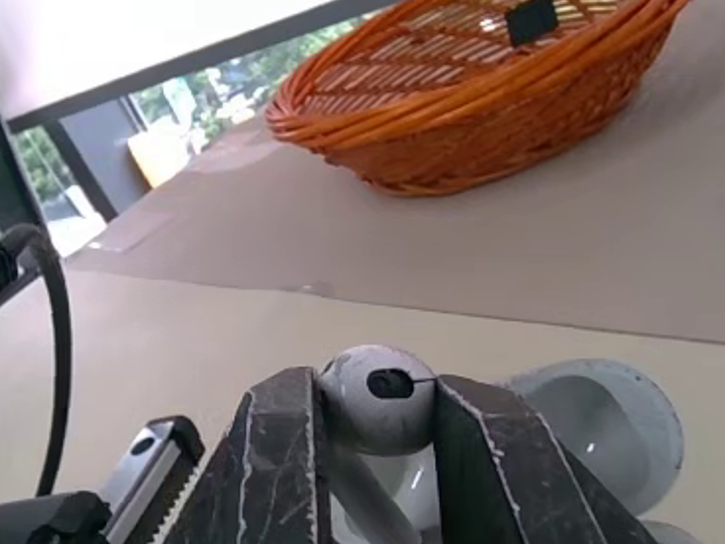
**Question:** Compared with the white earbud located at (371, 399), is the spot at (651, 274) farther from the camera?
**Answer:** Yes

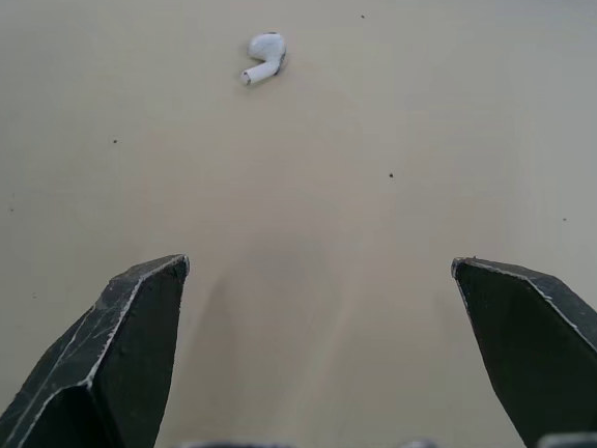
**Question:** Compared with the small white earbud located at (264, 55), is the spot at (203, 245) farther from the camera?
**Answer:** No

